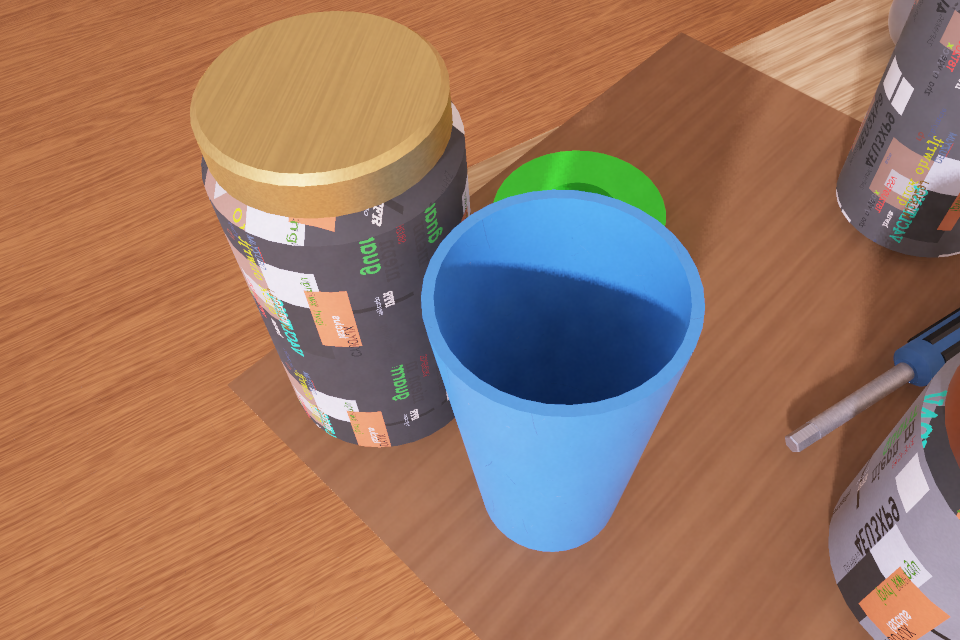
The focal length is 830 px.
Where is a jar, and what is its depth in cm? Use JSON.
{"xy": [339, 208], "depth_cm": 19.8}
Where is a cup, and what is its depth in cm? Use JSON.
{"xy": [561, 339], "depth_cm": 25.9}
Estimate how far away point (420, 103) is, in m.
0.203
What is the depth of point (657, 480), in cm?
28.9
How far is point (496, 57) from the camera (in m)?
1.730
